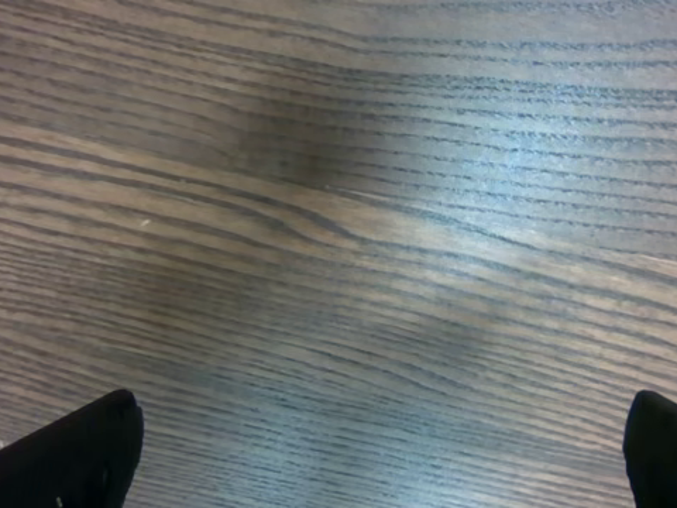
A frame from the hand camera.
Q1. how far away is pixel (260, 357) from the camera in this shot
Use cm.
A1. Roughly 16.8 centimetres from the viewpoint.

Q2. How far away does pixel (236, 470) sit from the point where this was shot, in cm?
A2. About 17.6 centimetres.

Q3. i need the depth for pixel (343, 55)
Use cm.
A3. I'd estimate 15.0 centimetres.

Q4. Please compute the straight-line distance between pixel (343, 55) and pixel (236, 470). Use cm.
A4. Best guess: 15.4 centimetres.

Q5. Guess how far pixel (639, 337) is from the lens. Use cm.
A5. Somewhere near 15.4 centimetres.

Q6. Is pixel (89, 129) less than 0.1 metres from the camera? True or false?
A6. False.

